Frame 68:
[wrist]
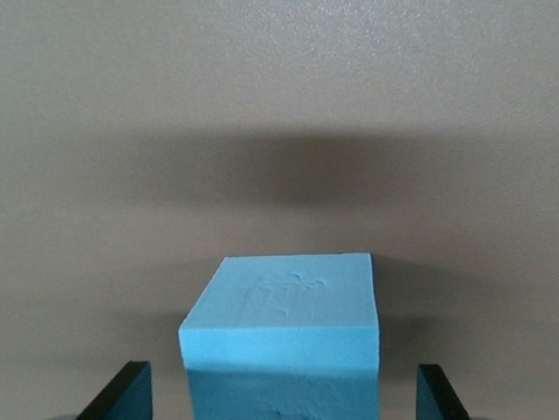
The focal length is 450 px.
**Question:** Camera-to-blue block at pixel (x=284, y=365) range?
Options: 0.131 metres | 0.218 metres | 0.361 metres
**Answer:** 0.131 metres

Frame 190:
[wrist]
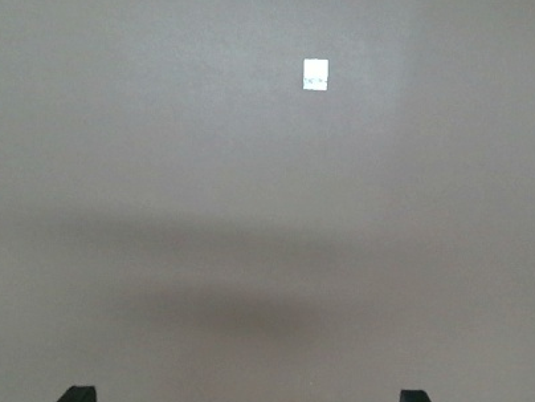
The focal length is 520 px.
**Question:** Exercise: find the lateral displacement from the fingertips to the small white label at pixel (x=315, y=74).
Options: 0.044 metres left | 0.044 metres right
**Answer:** 0.044 metres right

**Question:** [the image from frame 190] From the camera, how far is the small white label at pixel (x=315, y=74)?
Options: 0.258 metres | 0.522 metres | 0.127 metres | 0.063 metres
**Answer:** 0.522 metres

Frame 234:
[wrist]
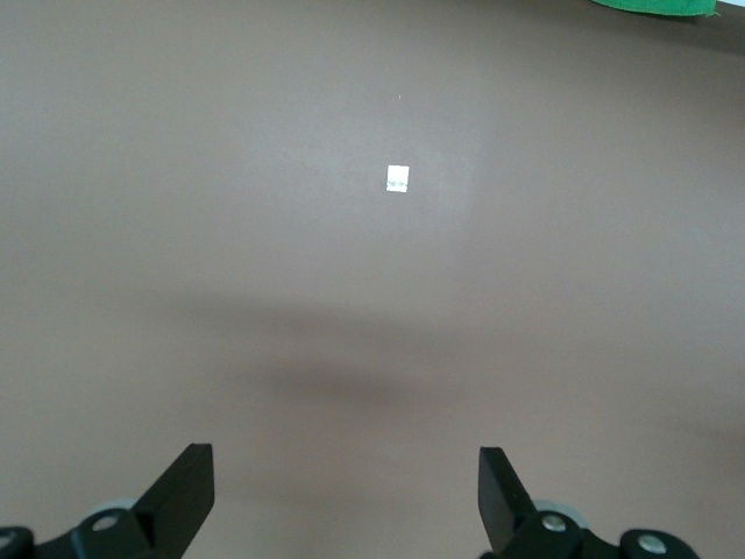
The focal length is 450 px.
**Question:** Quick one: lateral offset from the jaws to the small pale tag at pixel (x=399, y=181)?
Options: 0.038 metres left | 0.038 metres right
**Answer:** 0.038 metres right

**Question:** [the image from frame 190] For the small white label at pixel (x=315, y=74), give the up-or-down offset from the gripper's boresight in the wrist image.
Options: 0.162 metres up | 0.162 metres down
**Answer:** 0.162 metres up

